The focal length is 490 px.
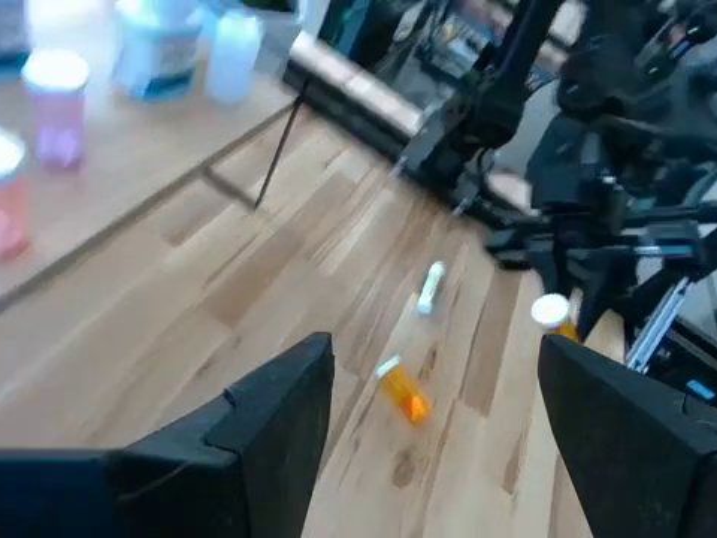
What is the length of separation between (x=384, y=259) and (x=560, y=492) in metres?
0.318

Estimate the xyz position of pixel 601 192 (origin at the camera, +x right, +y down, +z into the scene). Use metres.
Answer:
(0.209, -0.066, 0.399)

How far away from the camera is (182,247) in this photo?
1.588 ft

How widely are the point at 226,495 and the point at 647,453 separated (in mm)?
57

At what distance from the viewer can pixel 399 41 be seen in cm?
260.0

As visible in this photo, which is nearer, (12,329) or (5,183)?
(5,183)

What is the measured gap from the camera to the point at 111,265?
0.444 meters

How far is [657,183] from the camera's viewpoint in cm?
42.9

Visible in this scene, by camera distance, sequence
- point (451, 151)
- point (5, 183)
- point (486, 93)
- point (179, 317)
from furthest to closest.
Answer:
1. point (451, 151)
2. point (486, 93)
3. point (179, 317)
4. point (5, 183)

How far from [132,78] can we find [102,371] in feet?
0.716

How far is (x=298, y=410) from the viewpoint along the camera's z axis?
79mm

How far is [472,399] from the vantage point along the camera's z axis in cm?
50.6

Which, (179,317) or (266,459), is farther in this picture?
(179,317)

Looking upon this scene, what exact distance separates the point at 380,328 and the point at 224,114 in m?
0.257

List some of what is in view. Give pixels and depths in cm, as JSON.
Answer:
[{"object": "pink bottle", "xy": [60, 106], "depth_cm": 27.1}]

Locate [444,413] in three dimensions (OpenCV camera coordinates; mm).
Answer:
(87, 146, 482)

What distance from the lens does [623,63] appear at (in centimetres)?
42.3

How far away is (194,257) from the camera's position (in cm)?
48.2
